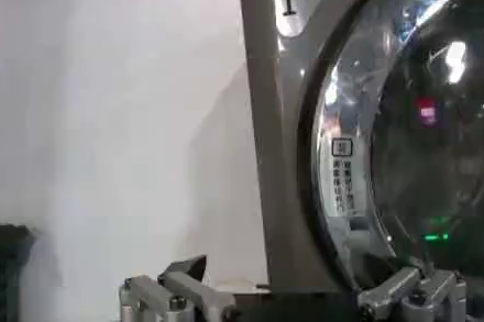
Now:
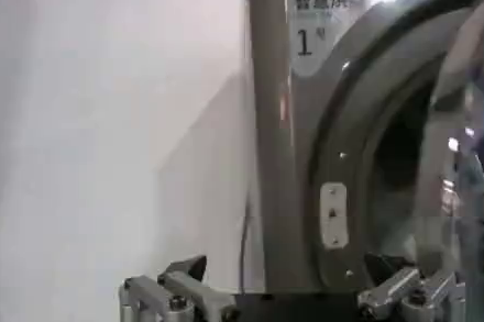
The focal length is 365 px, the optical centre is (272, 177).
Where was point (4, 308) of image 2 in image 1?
[65, 270]
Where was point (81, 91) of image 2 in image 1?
[116, 71]
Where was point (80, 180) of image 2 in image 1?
[121, 155]
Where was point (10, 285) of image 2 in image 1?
[68, 250]
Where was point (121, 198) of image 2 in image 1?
[158, 170]
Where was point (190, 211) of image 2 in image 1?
[222, 180]
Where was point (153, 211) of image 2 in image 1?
[187, 181]
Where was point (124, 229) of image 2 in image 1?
[162, 198]
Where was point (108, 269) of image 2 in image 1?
[150, 236]
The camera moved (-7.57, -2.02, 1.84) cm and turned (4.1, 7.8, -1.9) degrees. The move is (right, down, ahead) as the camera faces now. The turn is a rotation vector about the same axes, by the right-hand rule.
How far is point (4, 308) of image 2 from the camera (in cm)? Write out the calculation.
Match in image 1: (65, 270)
Lens distortion: small
Without the rotation = (65, 270) rotated by (-4.1, -7.8, 1.9) degrees = (-16, 300)
Disparity in x = -16 - 4 = -20 px
Pixels from centre = -16 - 272 = -288 px
Depth = (focal length * move right - pixels from centre * move ahead) / disparity = (365 * (-7.57) - (-288) * 1.84) / (-20) = (-2763.05 - (-529.92)) / (-20) = -2233.13 / (-20) = 111.7 cm
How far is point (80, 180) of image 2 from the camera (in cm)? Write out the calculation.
Match in image 1: (121, 155)
Lens distortion: small
Without the rotation = (121, 155) rotated by (-4.1, -7.8, 1.9) degrees = (60, 174)
Disparity in x = 60 - 80 = -20 px
Pixels from centre = 60 - 272 = -212 px
Depth = (focal length * move right - pixels from centre * move ahead) / disparity = (365 * (-7.57) - (-212) * 1.84) / (-20) = (-2763.05 - (-390.08)) / (-20) = -2372.97 / (-20) = 118.6 cm
